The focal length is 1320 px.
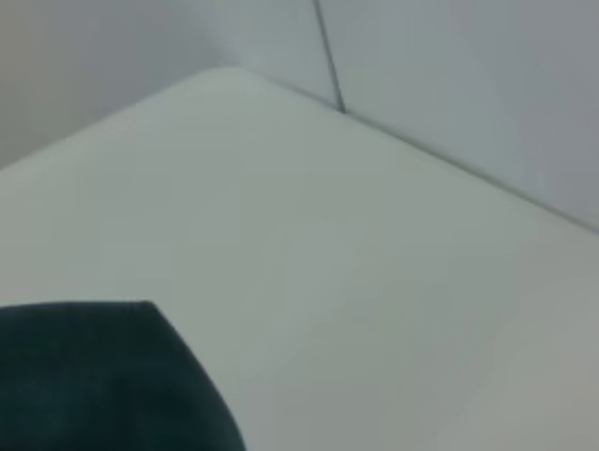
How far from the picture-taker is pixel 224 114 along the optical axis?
73.1 centimetres

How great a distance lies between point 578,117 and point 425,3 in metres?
0.084

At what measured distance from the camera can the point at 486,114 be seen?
22.25 inches

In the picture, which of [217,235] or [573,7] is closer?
[573,7]

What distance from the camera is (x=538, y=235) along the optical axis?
1.867ft

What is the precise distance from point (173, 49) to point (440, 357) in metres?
0.353

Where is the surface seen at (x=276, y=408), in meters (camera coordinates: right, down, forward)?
(-0.009, 0.072, 0.515)

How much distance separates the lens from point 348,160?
2.157ft

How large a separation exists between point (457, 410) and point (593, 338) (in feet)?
0.201

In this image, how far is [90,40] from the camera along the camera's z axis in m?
0.920

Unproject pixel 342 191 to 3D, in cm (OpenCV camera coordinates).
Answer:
(2.0, -1.6, 63.7)

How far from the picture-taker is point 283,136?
69.5cm

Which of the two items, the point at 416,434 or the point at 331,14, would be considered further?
the point at 331,14

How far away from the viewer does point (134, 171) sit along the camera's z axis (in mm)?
712

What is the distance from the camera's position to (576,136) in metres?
0.521

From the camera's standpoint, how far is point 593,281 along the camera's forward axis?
53.6 cm

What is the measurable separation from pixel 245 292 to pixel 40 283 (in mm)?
114

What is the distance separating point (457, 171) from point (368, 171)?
46 millimetres

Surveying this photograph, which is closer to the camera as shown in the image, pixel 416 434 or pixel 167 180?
pixel 416 434

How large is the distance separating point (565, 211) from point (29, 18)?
566 millimetres

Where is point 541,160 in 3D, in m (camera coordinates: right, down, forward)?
(0.099, -0.026, 0.551)
